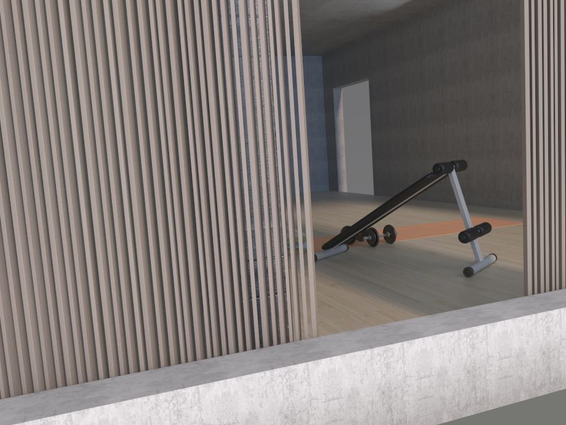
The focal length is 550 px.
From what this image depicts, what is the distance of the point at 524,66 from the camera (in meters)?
2.10

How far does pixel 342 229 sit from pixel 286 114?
3254mm

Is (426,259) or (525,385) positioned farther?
(426,259)

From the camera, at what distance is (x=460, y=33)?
7192 mm

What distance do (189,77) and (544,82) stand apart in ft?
4.55

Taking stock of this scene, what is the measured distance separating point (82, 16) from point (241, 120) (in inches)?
21.0

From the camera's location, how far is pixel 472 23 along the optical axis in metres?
6.97

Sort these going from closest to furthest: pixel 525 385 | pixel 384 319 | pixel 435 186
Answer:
1. pixel 525 385
2. pixel 384 319
3. pixel 435 186

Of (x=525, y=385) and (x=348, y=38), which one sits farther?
(x=348, y=38)

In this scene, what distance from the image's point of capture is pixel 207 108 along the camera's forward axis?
170cm

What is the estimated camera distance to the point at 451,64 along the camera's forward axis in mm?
7430

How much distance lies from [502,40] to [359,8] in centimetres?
203

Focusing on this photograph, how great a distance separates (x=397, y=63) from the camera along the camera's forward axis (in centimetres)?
866

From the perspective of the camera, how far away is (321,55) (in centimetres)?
1112

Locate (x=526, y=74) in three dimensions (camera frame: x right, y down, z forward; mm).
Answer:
(936, -531, 2095)

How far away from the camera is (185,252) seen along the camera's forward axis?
1724 millimetres

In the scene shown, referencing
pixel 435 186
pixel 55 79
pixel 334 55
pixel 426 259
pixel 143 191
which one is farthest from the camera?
pixel 334 55

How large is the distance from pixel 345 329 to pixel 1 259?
1.65 m

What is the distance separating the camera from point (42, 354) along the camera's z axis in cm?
157

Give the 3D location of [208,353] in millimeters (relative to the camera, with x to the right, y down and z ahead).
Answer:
(-239, 449, 1742)

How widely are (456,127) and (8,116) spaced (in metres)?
6.79

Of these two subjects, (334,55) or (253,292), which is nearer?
(253,292)

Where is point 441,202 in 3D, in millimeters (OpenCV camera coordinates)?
(2305, -147, 7920)
